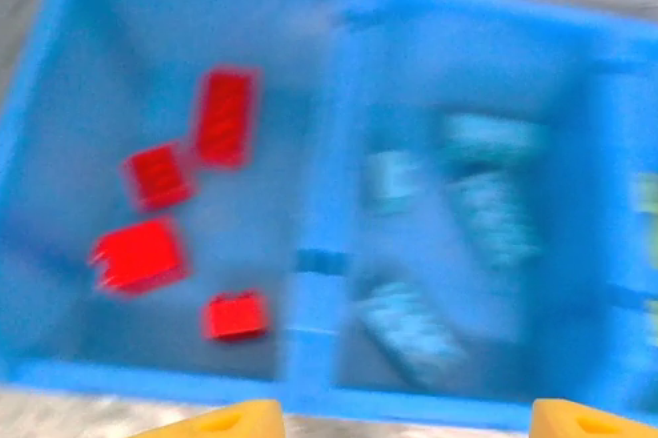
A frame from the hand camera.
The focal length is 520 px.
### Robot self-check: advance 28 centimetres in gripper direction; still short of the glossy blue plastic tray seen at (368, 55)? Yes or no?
No.

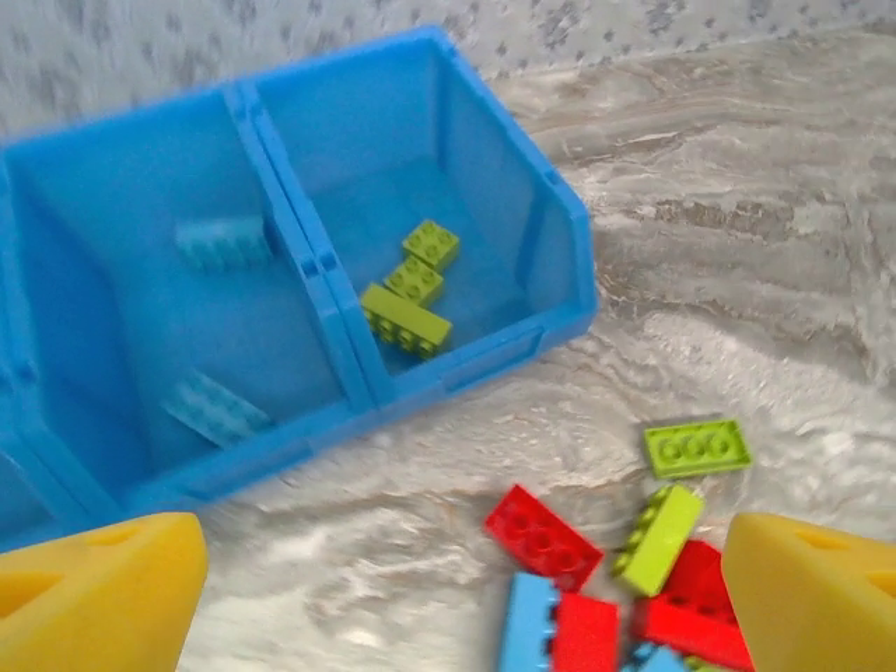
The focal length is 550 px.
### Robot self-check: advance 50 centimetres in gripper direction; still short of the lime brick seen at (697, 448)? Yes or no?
No.

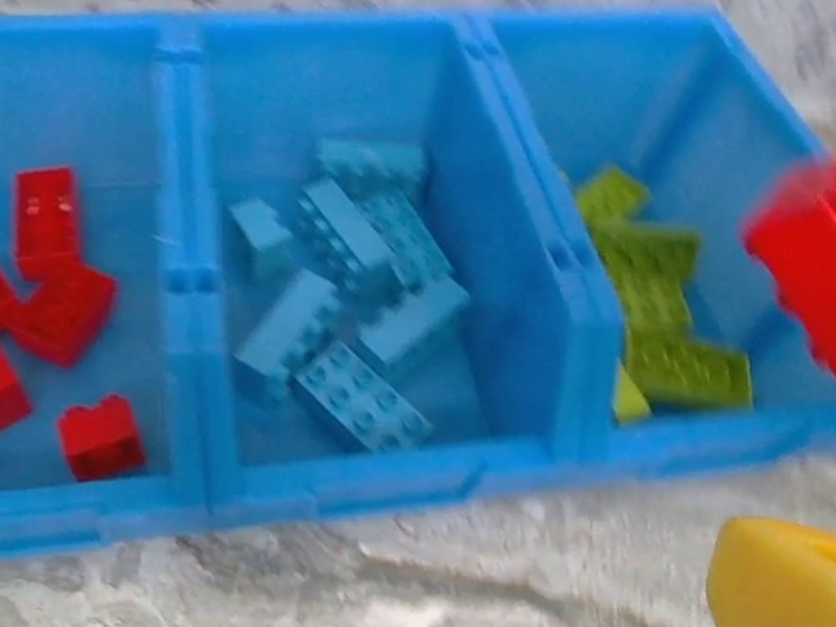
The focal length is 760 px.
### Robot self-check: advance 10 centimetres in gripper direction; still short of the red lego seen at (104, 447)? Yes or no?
Yes.

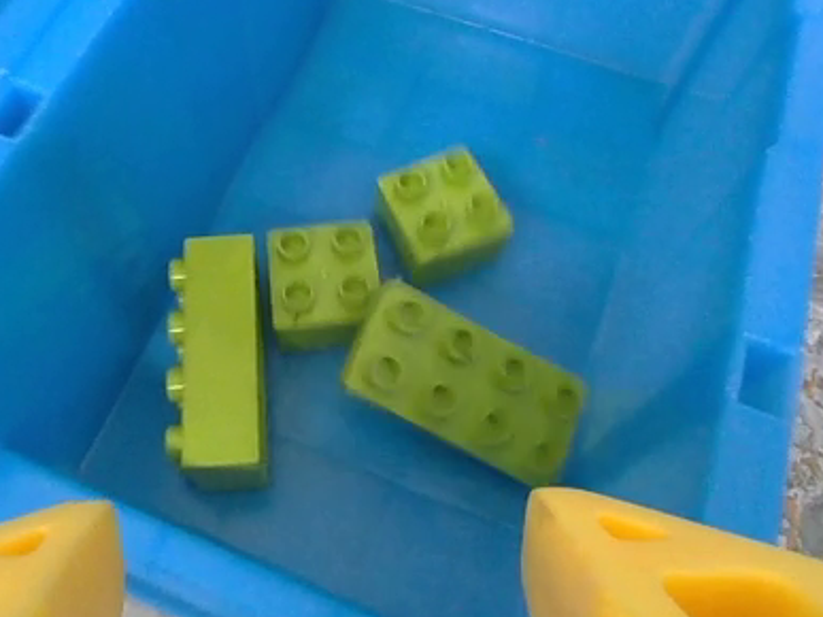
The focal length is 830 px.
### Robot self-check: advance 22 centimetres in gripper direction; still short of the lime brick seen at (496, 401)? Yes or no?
No.

